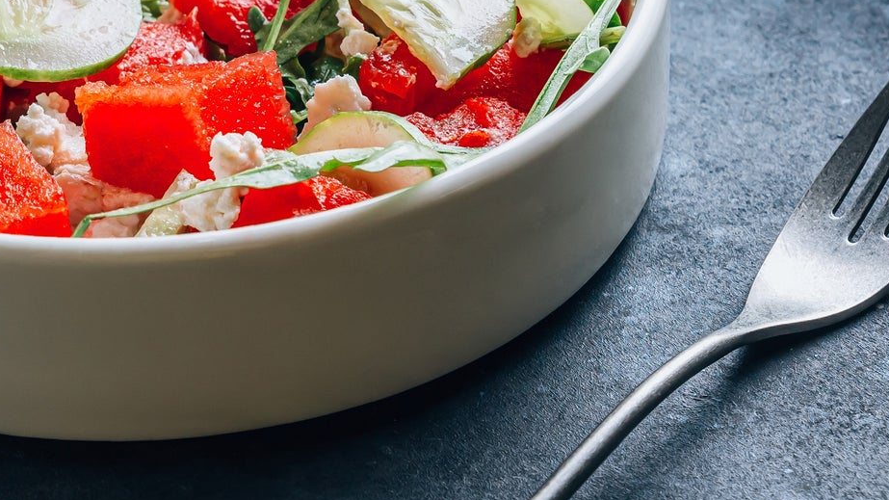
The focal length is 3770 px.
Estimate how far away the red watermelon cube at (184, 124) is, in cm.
90.7
